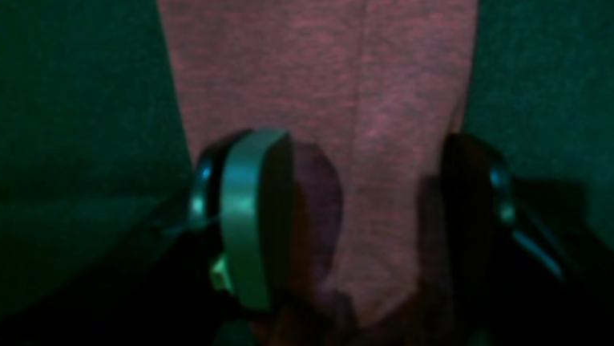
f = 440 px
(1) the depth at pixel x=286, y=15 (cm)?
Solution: Looks like 11.1 centimetres.
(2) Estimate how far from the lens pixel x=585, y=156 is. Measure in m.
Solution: I'd say 0.101 metres.
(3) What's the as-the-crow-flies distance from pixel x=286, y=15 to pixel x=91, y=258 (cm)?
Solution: approx 10.3 centimetres
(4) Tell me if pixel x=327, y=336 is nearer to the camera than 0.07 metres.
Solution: no
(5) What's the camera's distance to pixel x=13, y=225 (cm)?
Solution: Somewhere near 16.4 centimetres.
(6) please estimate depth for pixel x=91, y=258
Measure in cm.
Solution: 15.3 centimetres or so.
